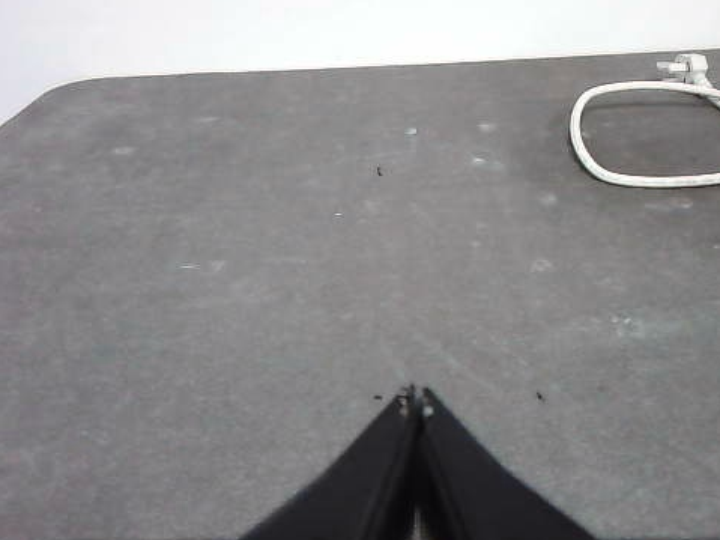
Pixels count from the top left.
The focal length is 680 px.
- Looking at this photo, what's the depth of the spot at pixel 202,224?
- Around 46.3 centimetres.
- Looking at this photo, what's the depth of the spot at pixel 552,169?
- Around 50.1 centimetres.
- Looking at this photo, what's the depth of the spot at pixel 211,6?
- Around 72.7 centimetres.
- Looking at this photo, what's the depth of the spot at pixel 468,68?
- Around 73.0 centimetres.
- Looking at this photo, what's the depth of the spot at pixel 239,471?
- Around 28.0 centimetres.
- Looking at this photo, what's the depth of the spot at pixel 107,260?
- Around 43.2 centimetres.
